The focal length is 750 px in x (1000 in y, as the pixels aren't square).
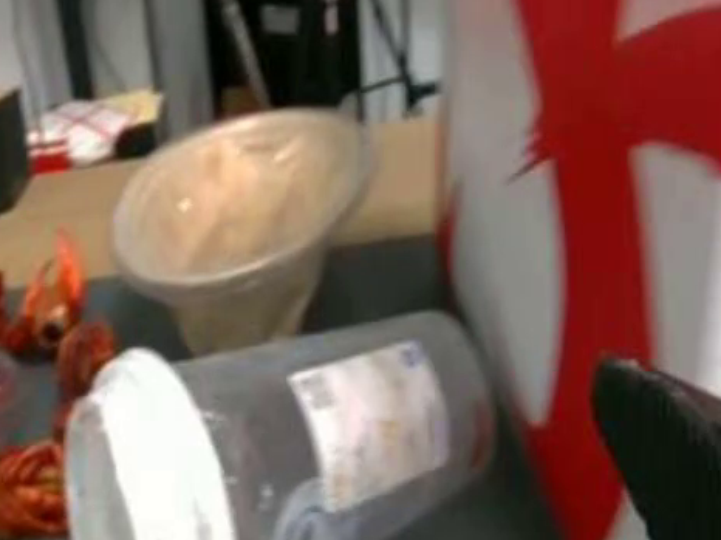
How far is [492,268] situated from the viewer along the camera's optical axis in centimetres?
33.8

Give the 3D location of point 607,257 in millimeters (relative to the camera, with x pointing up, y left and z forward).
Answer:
(2, -70, 238)

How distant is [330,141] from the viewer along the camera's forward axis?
501 millimetres

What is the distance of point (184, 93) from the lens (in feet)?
6.810

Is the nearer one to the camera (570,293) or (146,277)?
(570,293)

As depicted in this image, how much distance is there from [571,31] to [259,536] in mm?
147

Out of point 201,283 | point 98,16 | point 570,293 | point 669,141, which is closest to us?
point 669,141

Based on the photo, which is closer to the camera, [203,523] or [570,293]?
[203,523]

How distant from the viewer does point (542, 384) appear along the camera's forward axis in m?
0.297

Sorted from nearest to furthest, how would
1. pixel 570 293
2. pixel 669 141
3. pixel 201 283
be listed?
pixel 669 141 < pixel 570 293 < pixel 201 283

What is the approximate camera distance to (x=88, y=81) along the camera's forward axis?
4.506ft

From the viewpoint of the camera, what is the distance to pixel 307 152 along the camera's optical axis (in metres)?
0.513

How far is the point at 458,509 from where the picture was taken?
32.4 centimetres

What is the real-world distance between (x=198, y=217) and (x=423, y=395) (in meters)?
0.241

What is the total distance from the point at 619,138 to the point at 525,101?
0.058 meters

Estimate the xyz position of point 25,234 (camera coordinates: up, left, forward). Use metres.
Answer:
(0.024, 0.294, 0.622)

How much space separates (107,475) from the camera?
23.5 centimetres

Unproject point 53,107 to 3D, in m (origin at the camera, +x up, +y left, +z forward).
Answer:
(0.222, 0.557, 1.301)

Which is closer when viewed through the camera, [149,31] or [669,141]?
[669,141]

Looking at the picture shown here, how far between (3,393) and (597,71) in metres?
0.297

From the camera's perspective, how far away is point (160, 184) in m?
0.469

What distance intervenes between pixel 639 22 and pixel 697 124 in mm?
27

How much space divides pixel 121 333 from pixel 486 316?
23.5 centimetres
